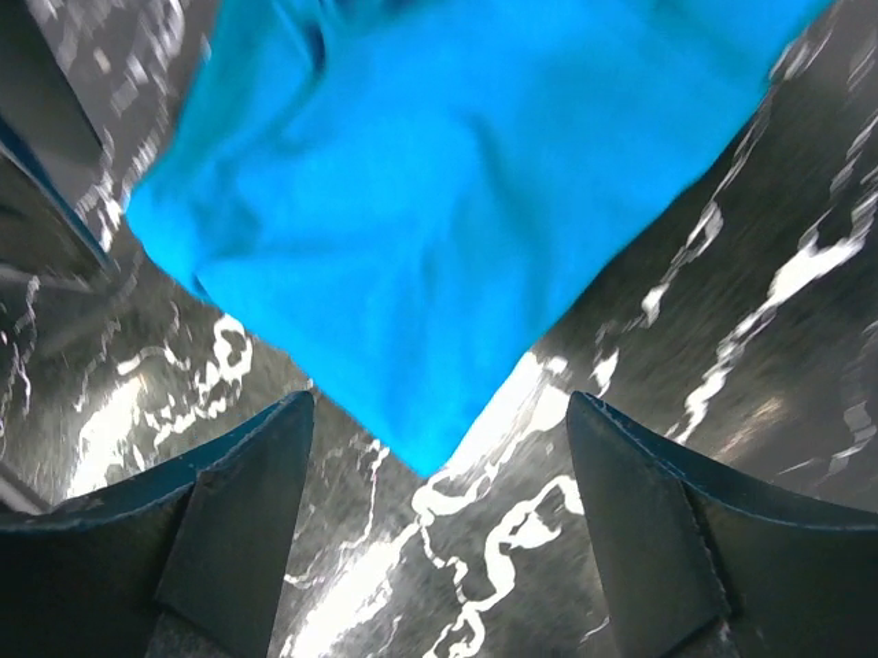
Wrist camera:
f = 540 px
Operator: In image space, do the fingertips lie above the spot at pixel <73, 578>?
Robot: yes
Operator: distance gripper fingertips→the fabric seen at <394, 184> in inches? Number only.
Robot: 4.0
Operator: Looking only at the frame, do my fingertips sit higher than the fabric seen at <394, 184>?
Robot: no
